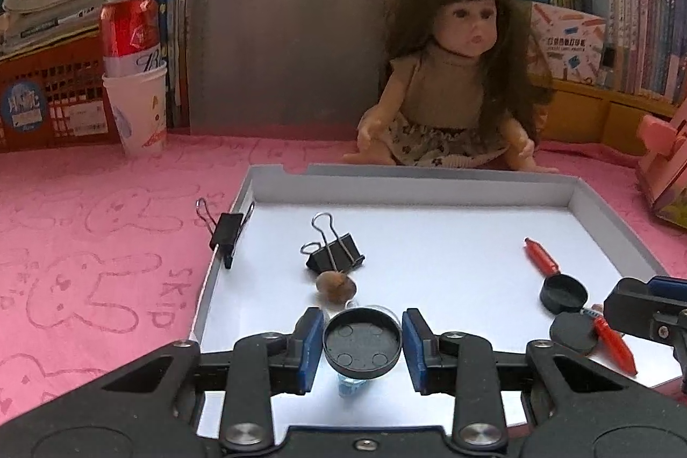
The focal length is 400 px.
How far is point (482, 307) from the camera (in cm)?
24.3
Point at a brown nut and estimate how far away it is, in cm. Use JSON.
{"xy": [333, 285], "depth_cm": 23.0}
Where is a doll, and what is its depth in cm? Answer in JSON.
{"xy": [455, 97], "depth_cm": 38.7}
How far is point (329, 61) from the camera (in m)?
0.431
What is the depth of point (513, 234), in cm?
31.2
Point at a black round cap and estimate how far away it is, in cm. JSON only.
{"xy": [362, 346], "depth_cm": 15.2}
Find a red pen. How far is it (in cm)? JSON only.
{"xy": [541, 257], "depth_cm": 27.7}
